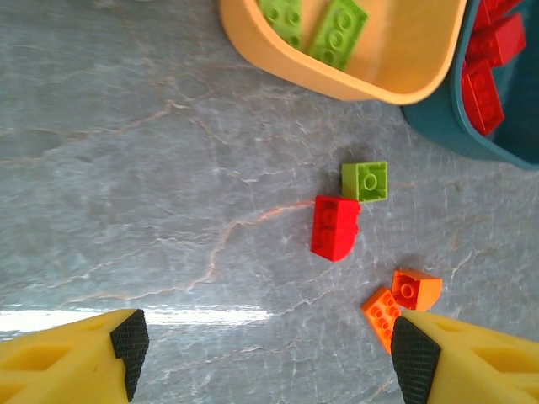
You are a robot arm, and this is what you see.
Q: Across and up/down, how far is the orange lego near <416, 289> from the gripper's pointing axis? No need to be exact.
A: The in-plane displacement from the gripper axis to the orange lego near <416, 289> amounts to 132 millimetres right and 128 millimetres down.
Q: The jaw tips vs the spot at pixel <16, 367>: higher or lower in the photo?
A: In the photo, the jaw tips appear higher than the spot at pixel <16, 367>.
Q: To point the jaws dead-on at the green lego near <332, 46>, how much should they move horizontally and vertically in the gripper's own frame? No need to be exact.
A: Needs 45 millimetres right and 70 millimetres up to point at the green lego near <332, 46>.
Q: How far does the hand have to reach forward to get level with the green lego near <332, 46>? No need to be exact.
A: 203 millimetres from the fingertips.
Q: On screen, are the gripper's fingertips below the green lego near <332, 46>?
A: Yes.
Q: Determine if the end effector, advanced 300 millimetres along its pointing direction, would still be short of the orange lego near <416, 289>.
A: No
